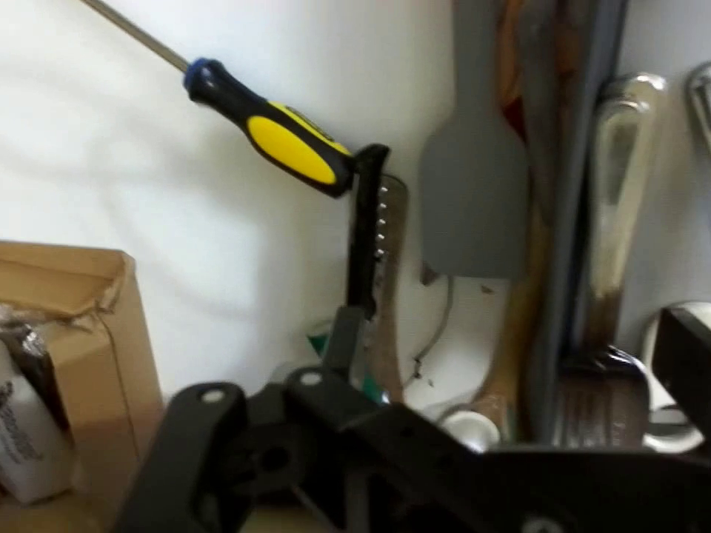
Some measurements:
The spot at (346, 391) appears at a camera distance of 111 mm.
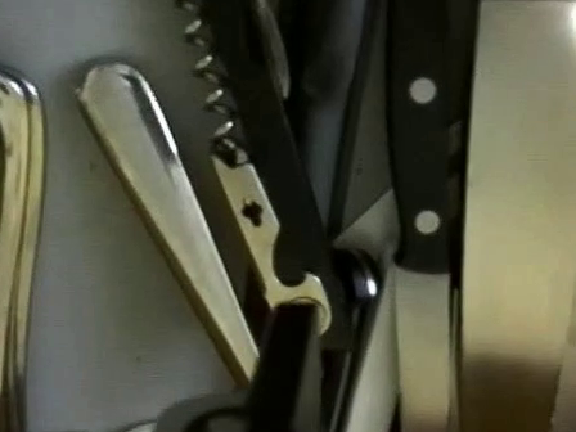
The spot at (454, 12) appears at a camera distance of 256 mm.
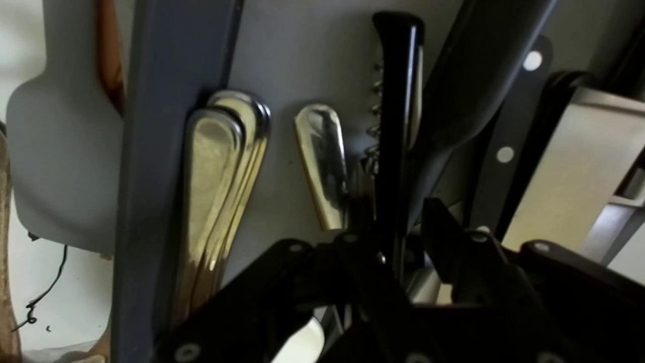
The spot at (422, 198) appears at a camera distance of 174 mm.
